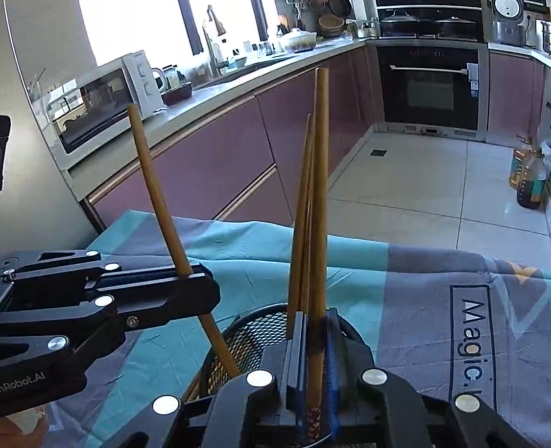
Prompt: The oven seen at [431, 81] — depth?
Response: 1.83m

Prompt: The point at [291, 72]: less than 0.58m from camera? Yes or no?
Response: no

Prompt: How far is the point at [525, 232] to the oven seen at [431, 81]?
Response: 1.32m

